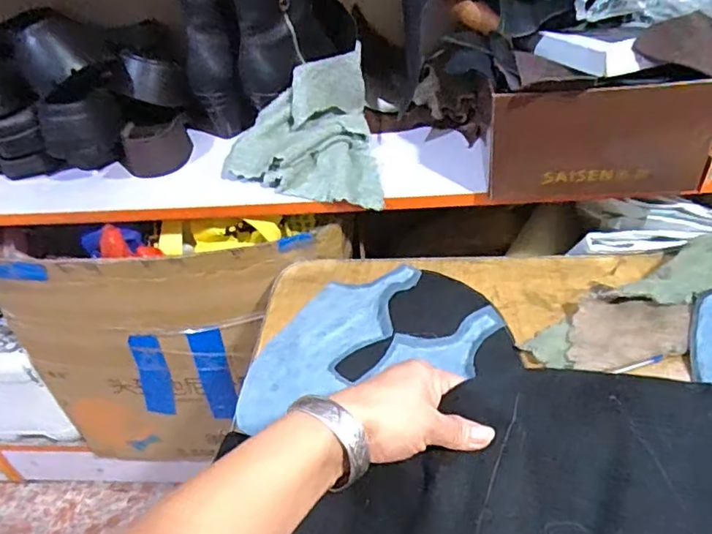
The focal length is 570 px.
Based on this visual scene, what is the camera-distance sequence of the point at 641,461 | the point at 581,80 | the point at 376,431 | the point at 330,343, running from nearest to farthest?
the point at 376,431, the point at 641,461, the point at 581,80, the point at 330,343

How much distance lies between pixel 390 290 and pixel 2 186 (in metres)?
0.559

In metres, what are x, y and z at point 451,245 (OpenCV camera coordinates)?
(0.141, -0.032, 0.841)

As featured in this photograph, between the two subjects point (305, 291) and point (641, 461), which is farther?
point (305, 291)

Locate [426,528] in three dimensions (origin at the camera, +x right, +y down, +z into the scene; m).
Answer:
(0.046, 0.171, 0.371)

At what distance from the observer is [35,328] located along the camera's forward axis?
793 millimetres

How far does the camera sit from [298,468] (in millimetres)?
303

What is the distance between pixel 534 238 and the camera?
844mm

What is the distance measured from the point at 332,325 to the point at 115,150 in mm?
386

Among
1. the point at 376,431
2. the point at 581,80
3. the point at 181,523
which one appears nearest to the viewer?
the point at 181,523

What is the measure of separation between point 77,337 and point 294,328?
0.377m

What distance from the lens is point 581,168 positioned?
56.2cm

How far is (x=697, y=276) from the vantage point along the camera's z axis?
1.831 ft

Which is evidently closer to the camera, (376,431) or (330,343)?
(376,431)

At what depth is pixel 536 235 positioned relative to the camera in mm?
847

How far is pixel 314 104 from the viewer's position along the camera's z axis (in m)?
0.694

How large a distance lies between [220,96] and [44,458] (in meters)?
0.853

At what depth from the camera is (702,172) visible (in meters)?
0.556

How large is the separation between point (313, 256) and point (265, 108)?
200mm

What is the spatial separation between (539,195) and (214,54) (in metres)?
0.429

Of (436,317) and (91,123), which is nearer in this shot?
(436,317)

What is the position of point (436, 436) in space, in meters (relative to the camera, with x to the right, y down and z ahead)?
(0.049, 0.103, 0.347)

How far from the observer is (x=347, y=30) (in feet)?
2.501
